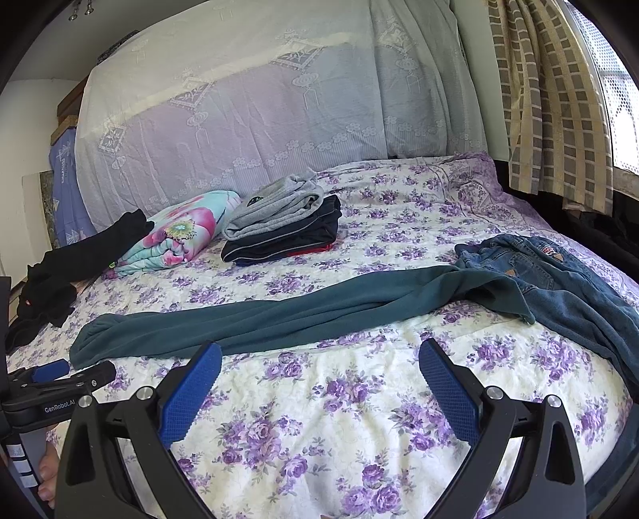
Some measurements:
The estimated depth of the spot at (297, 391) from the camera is 216 millimeters.
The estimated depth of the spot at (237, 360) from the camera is 266 millimeters.
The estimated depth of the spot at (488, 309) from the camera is 265 millimeters.
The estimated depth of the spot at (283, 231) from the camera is 501 millimeters.
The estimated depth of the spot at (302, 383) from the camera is 224 millimeters.
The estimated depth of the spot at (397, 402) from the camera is 189 millimeters.
